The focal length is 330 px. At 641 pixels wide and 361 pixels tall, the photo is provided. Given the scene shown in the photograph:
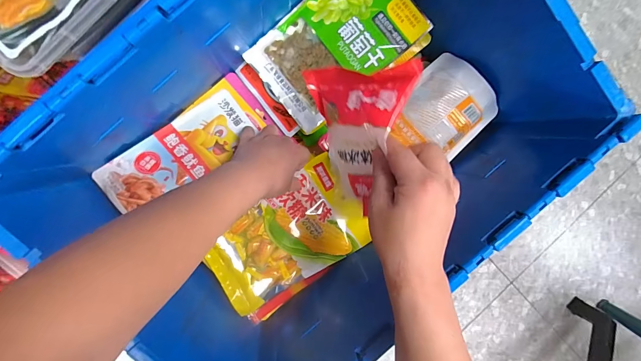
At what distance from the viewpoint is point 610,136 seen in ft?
1.176

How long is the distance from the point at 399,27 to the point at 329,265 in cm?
38.6

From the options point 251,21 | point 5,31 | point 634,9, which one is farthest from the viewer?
point 634,9

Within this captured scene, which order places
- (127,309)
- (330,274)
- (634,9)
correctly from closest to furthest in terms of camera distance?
1. (127,309)
2. (330,274)
3. (634,9)

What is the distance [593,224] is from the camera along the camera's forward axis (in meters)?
1.199

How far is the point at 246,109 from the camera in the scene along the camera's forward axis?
1.744 ft

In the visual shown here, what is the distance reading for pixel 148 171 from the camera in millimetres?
468

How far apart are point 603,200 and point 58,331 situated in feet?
5.045

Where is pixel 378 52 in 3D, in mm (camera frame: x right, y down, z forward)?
(87, -192, 486)

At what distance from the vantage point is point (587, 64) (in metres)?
0.356

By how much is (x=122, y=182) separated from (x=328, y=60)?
344 mm

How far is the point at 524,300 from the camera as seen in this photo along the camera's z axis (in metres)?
1.208

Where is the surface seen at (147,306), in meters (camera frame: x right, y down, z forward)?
(-0.131, 0.096, 0.247)

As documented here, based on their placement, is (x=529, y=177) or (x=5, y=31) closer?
(x=5, y=31)

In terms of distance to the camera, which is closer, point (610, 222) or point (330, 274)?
point (330, 274)

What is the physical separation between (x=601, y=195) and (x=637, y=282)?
0.377 m

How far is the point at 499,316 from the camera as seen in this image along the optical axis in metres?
1.213

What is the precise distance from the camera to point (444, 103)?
0.497 m

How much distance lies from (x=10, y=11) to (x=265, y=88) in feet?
0.996

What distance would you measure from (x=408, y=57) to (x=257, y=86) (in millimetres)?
245

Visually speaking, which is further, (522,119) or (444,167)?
(522,119)

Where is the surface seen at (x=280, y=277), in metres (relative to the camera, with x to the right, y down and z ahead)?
(-0.065, 0.158, 0.530)

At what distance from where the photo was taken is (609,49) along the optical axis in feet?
3.660
